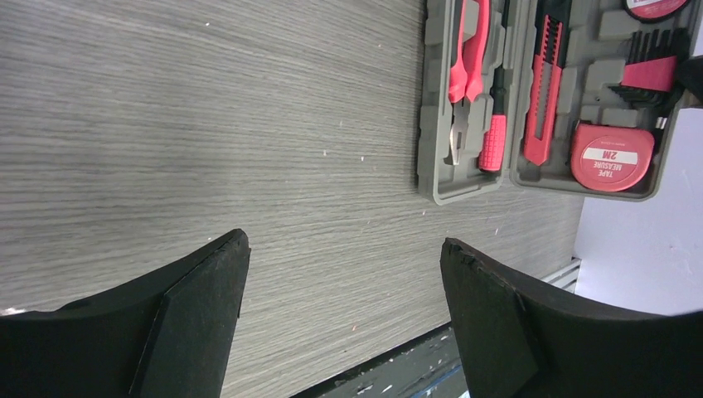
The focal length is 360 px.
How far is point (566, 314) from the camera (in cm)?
6.4
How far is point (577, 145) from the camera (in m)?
0.325
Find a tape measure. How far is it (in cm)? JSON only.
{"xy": [611, 151], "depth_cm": 30.9}
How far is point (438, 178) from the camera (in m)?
0.298
